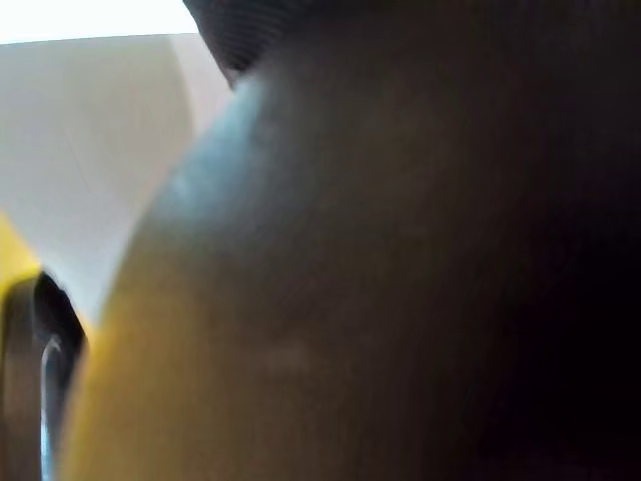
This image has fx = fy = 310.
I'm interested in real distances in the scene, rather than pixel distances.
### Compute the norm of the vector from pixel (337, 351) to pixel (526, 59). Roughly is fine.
7 cm

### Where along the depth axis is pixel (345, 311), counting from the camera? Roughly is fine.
7 cm

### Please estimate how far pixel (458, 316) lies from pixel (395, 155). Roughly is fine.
4 cm

